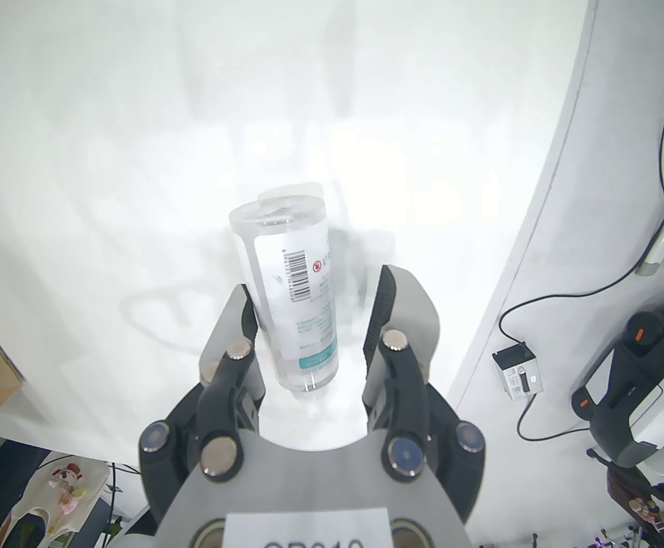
Question: how much deeper in the frame is the spot at <546, 207> than the spot at <125, 156>
(Unit: mm) Number only.
Answer: 538

Question: Out of the white table at <130, 154> and the spot at <182, 247>, which is closer in?
Answer: white table at <130, 154>

Question: The spot at <532, 117> or the spot at <97, 179>: which one is farther away from the camera?
Answer: spot at <97, 179>

Question: Need depth of the spot at <490, 82> from the camera. (Unit: mm) Number only.
Answer: 91

Question: Tell me the distance between the spot at <490, 82> and the white table at <130, 154>. (Unit: mm) Number only.
Answer: 159

Question: Between the spot at <532, 117> and the spot at <97, 179>, what's the distance? (Unit: mm) Number only.
Answer: 201

Question: Measure the spot at <125, 156> to the spot at <546, 207>, straight line. (Unit: mm) Number only.
Answer: 893

Question: I'd like to know the distance between the spot at <354, 99> and the spot at <182, 247>. (Unit: mm) Number only.
Answer: 113

